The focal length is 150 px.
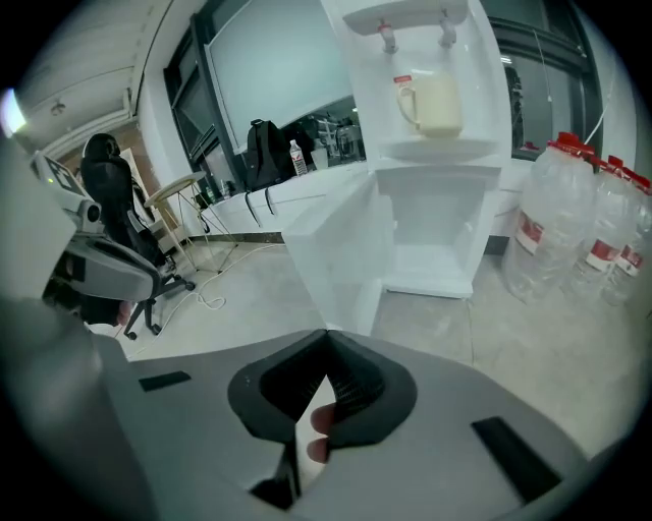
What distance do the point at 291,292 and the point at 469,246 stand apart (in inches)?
25.61

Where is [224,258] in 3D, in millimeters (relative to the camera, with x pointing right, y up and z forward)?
(-850, -37, 1141)

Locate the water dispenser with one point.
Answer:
(423, 154)

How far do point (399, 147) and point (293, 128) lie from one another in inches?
41.20

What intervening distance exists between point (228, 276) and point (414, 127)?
1.114 m

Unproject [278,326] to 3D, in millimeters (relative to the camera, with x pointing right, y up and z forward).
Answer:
(-176, -259, 515)

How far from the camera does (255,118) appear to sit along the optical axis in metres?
0.906

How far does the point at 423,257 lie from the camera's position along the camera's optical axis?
509mm

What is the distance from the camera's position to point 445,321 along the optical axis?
1.189ft

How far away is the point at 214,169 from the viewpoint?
1.510 metres

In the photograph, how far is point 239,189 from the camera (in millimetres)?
1296

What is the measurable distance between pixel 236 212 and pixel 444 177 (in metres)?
1.290

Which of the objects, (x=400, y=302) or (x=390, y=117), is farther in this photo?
(x=400, y=302)

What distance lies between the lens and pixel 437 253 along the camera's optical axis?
0.492 m

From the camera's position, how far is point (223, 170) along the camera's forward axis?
144.3cm

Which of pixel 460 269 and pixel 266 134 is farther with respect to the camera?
pixel 266 134

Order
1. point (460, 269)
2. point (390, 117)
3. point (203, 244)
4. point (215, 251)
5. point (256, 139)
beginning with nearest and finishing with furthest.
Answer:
1. point (390, 117)
2. point (460, 269)
3. point (256, 139)
4. point (215, 251)
5. point (203, 244)

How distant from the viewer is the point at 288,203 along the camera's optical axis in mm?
825
